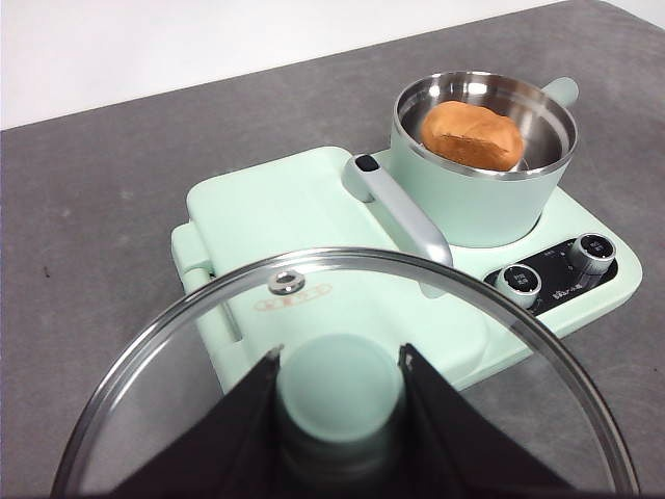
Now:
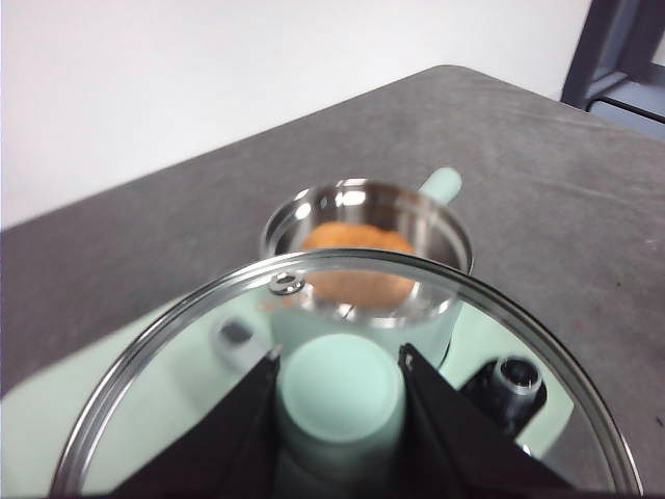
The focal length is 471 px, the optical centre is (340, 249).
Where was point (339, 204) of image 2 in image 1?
[463, 91]
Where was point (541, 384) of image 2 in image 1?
[614, 260]
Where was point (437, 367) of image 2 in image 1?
[523, 236]
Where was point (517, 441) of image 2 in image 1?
[580, 297]
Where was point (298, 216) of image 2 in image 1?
[430, 93]
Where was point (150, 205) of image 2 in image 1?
[291, 89]
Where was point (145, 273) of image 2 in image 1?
[284, 140]
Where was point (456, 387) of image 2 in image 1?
[536, 253]
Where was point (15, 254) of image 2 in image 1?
[185, 110]
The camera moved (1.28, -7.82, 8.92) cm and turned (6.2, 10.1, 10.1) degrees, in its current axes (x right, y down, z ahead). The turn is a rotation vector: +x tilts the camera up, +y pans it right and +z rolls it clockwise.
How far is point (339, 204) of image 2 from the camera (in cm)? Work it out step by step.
Match in image 1: (463, 91)
Lens distortion: small
With the camera's turn undone = (463, 91) rotated by (-6.2, -10.1, -10.1) degrees = (352, 138)
Disparity in y = 138 - 204 = -66 px
Pixels from centre = 138 - 249 = -111 px
Depth = (focal length * move down - pixels from centre * move ahead) / disparity = (471 * (-7.82) - (-111) * 8.92) / (-66) = (-3683.22 - (-990.12)) / (-66) = -2693.1 / (-66) = 40.8 cm
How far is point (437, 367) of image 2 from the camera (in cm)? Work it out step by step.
Match in image 1: (523, 236)
Lens distortion: small
With the camera's turn undone = (523, 236) rotated by (-6.2, -10.1, -10.1) degrees = (433, 263)
Disparity in y = 263 - 367 = -104 px
Pixels from centre = 263 - 249 = 14 px
Depth = (focal length * move down - pixels from centre * move ahead) / disparity = (471 * (-7.82) - 14 * 8.92) / (-104) = (-3683.22 - 124.88) / (-104) = -3808.1 / (-104) = 36.6 cm
